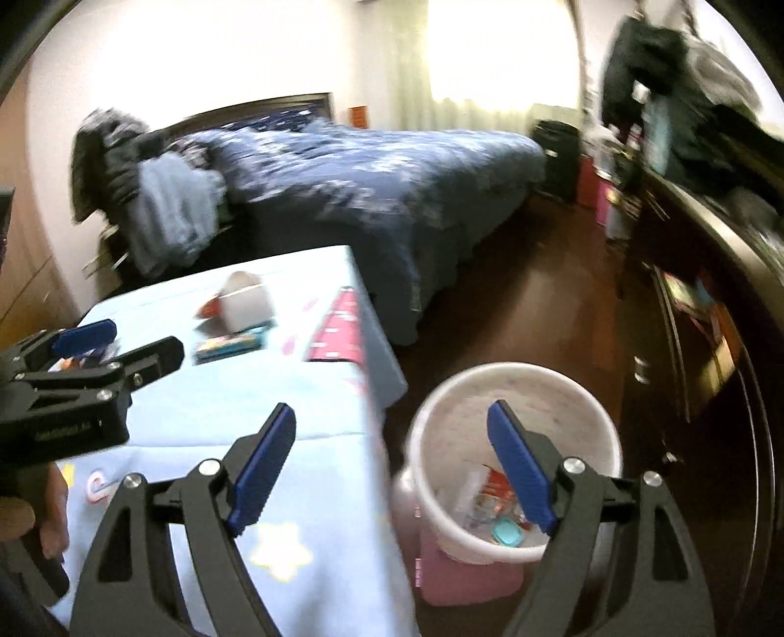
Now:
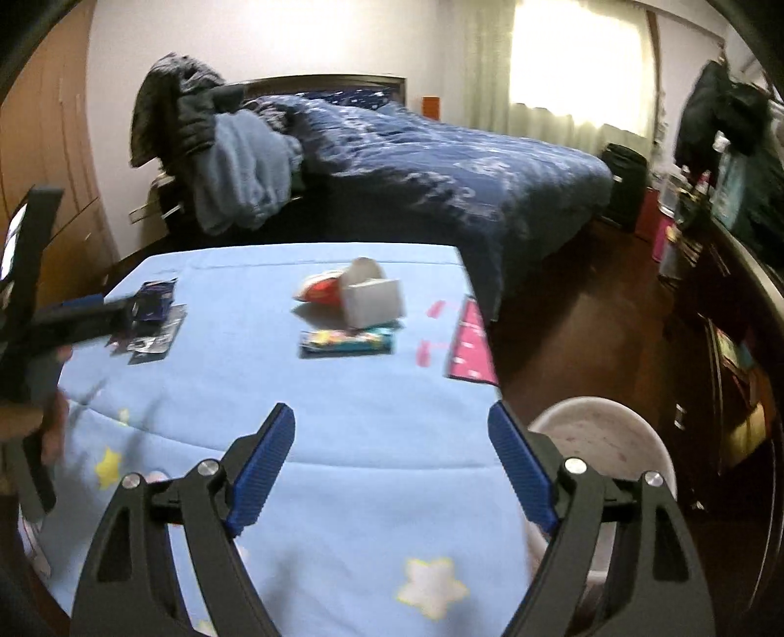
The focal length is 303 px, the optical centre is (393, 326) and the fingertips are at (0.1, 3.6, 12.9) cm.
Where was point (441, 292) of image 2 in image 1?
[320, 288]
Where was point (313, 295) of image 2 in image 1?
[206, 311]
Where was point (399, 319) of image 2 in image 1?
[272, 317]
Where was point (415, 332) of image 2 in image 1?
[287, 326]
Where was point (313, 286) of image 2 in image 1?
[206, 304]
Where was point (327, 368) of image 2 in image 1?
[211, 369]
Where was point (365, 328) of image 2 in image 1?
[242, 330]
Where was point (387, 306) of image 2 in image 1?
[258, 308]
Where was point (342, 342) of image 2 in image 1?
[223, 346]
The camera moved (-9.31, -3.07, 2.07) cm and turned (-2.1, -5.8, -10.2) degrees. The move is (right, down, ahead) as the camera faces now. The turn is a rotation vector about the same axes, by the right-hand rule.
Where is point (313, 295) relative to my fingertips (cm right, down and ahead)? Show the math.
Same point in image 1: (206, 311)
Lens distortion: too large to triangulate
Depth ≈ 27.6 cm
Right of the camera ≈ -7.5 cm
Down from the camera ≈ -2.9 cm
Offset = (right, down, depth) − fingertips = (-7.5, -2.9, 27.6) − (0.1, 3.6, 12.9) = (-7.6, -6.5, 14.7) cm
If I closed now, would that point be between the fingertips? no
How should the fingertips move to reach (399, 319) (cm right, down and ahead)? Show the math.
Same point in image 1: (272, 317)
Lens distortion: too large to triangulate
Depth ≈ 28.9 cm
Right of the camera = (x − centre x) × depth / focal length = (399 − 393) × 28.9 / 303 = 0.6 cm
Down from the camera = (y − centre y) × depth / focal length = (319 − 326) × 28.9 / 303 = -0.7 cm
Offset = (right, down, depth) − fingertips = (0.6, -0.7, 28.9) − (0.1, 3.6, 12.9) = (0.5, -4.3, 16.0) cm
If I closed now, would that point be between the fingertips? no
